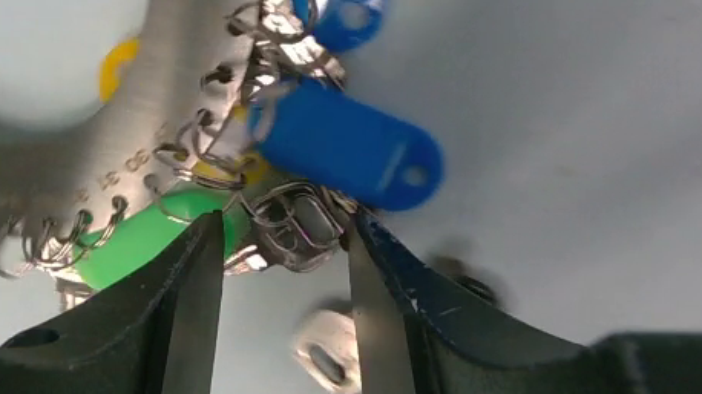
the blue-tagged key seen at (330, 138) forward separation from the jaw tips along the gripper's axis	1.3 centimeters
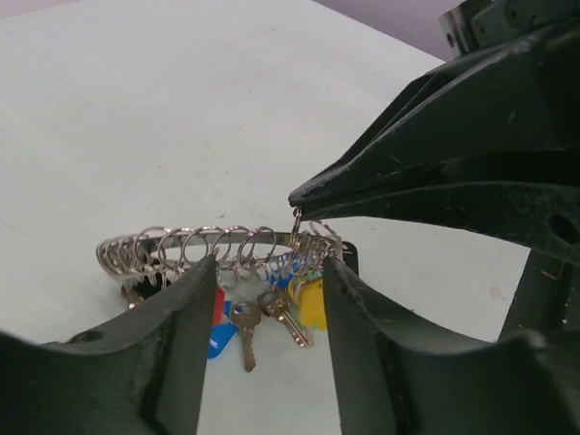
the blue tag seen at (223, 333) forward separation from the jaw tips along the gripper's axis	2.8 centimeters
